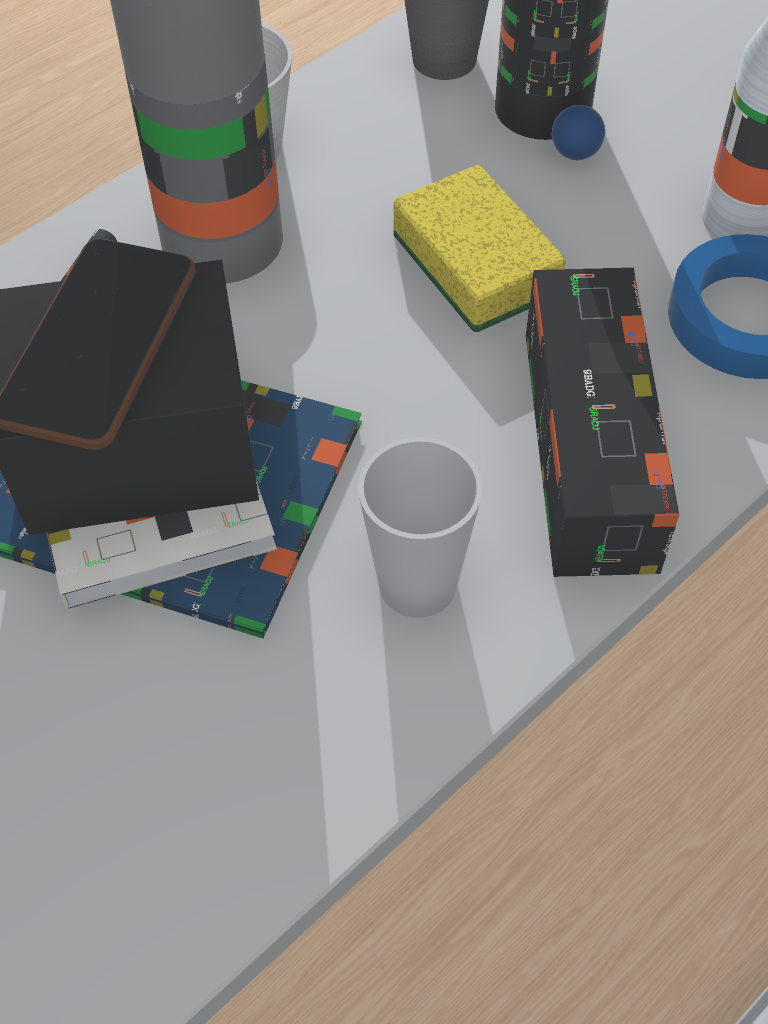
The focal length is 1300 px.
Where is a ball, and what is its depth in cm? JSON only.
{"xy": [578, 132], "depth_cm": 95.5}
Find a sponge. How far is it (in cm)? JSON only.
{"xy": [474, 245], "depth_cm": 88.9}
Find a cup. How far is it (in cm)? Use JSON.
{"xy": [419, 504], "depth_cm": 75.4}
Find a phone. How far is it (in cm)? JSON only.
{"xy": [95, 344], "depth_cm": 72.0}
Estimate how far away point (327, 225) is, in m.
0.950
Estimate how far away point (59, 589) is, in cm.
75.1
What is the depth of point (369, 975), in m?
1.297
